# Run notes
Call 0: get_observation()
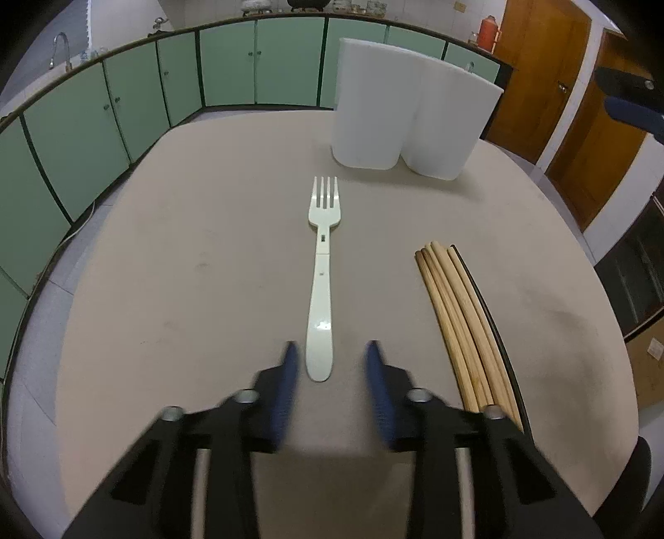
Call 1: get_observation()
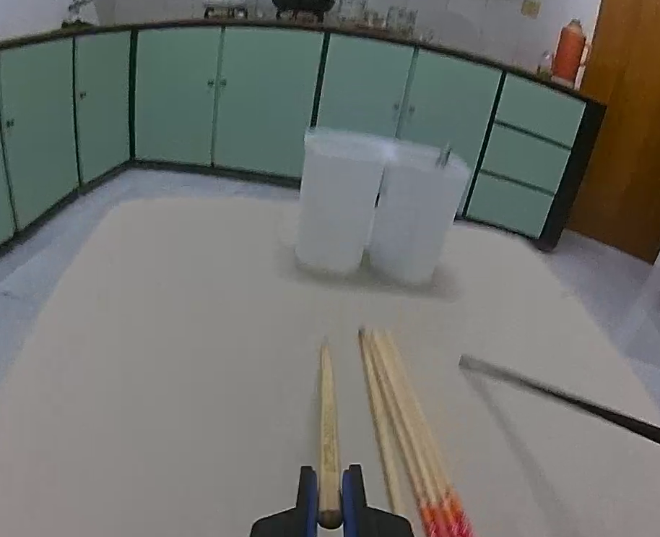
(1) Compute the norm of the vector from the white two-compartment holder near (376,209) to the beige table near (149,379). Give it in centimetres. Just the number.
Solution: 24.4
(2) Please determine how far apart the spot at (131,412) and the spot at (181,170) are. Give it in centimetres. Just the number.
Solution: 208.7
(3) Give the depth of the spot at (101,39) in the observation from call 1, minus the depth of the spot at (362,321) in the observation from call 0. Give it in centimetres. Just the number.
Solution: 144.7
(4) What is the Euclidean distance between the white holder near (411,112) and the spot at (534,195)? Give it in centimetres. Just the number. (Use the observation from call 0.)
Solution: 27.7
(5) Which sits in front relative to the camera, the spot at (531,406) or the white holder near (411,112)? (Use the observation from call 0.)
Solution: spot at (531,406)
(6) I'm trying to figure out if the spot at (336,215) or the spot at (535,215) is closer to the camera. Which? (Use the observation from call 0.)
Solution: spot at (336,215)
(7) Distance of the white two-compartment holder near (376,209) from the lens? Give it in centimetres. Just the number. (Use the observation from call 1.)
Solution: 40.3
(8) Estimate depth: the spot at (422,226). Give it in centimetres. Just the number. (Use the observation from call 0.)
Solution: 20.2
